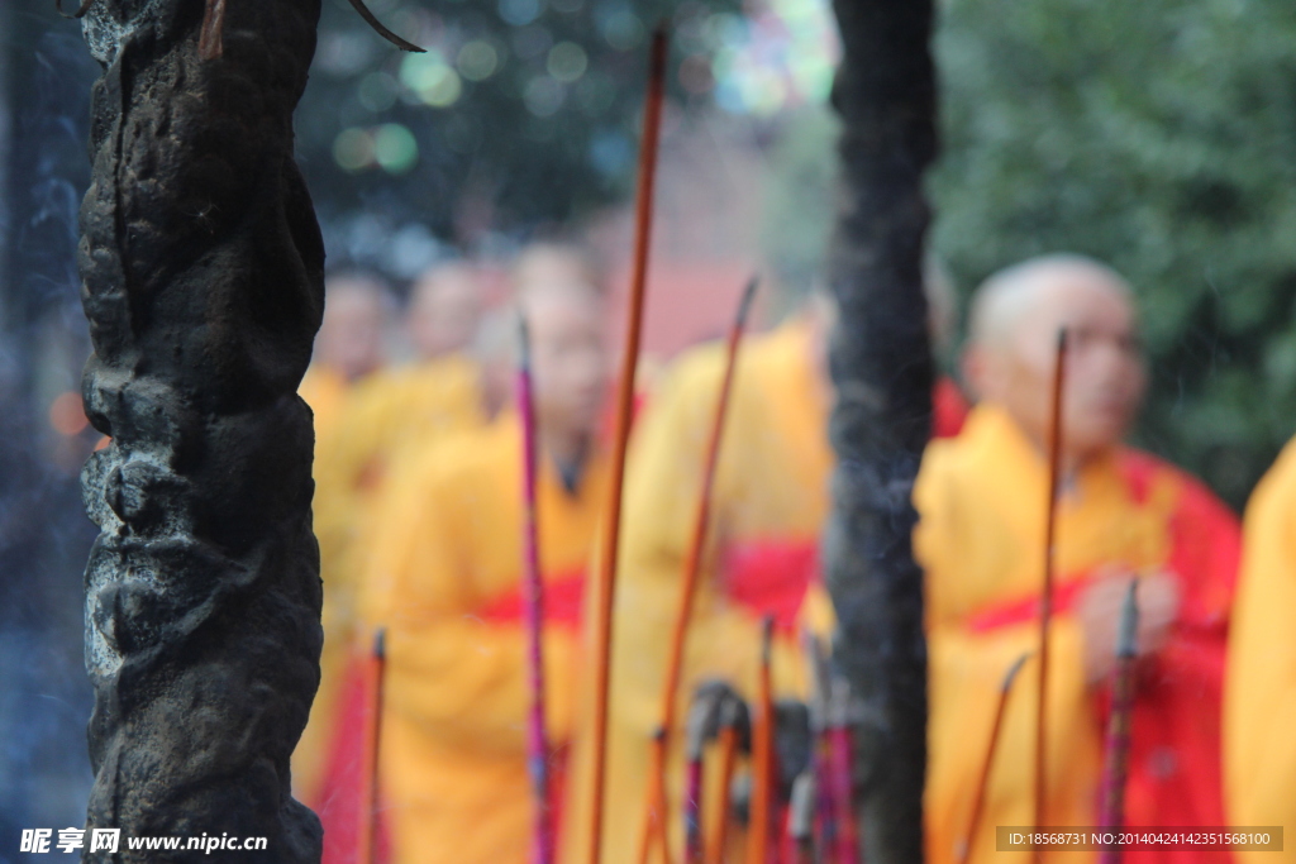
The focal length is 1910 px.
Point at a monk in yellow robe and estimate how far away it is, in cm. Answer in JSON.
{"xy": [328, 407], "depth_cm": 446.7}
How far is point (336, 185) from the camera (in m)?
3.891
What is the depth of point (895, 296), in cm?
228.1
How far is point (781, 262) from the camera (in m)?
5.273
